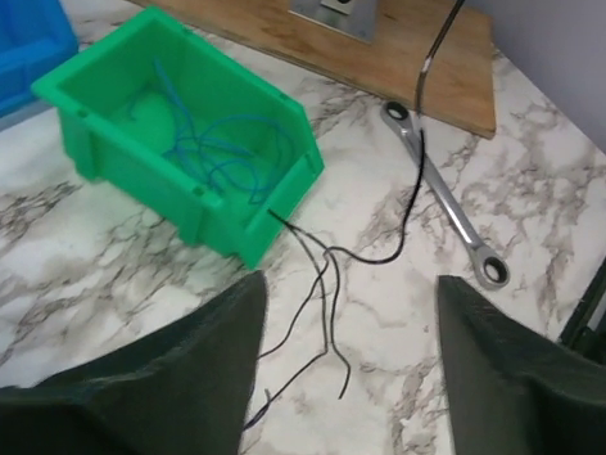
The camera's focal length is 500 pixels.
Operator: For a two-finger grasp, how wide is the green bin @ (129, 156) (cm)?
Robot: Around 13.0 cm across.
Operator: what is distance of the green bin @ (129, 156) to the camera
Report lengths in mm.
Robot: 341 mm from the camera.
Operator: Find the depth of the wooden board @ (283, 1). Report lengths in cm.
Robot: Looks like 55.0 cm.
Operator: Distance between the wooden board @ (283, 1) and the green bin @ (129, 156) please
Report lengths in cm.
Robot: 29.5 cm or so.
